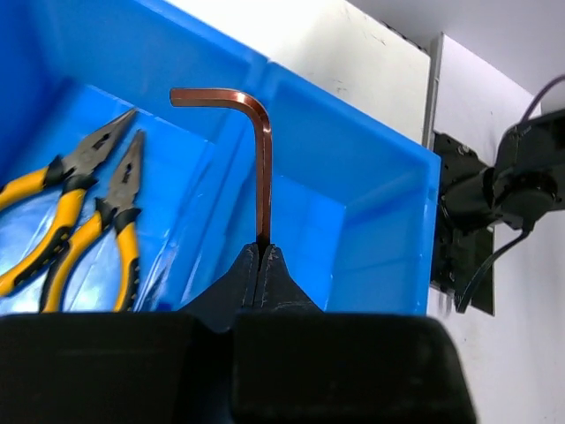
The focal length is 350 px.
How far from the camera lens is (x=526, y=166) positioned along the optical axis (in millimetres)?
300

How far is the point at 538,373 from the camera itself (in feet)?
1.351

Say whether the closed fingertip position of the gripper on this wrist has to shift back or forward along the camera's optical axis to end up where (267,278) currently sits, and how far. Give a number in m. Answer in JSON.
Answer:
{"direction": "back", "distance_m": 0.045}

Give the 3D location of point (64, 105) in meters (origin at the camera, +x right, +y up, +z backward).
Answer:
(-0.168, 0.087, -0.272)

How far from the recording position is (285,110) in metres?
0.252

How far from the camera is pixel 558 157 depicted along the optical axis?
0.282 meters

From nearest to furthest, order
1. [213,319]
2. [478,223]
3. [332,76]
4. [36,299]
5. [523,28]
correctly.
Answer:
[213,319], [36,299], [478,223], [332,76], [523,28]

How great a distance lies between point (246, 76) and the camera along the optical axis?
220 mm

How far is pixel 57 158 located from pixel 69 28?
3.51 inches

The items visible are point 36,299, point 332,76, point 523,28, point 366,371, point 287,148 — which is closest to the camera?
point 366,371

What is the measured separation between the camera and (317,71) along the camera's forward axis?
0.398m

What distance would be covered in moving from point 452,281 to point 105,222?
353 mm

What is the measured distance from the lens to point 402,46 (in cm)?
48.2

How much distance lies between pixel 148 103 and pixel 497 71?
559 mm

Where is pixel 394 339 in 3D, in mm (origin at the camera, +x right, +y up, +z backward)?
(11, -12, -32)

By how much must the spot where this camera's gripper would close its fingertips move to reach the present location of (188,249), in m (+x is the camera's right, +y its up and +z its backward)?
(-0.039, 0.000, -0.025)

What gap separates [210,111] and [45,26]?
0.394ft

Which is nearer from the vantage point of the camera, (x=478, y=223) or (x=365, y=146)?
(x=365, y=146)

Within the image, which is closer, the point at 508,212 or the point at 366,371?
the point at 366,371

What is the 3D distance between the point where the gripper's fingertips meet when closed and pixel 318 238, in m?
0.191

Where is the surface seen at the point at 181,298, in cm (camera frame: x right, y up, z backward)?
(-4.5, -4.0, -16.7)

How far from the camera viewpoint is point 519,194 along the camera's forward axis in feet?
1.016

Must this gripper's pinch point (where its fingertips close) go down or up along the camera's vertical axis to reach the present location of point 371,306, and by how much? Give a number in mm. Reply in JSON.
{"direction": "down", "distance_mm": 52}

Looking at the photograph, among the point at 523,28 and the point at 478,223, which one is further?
the point at 523,28

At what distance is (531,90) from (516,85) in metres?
0.028

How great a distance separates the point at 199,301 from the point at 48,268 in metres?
0.196

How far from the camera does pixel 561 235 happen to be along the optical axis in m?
0.514
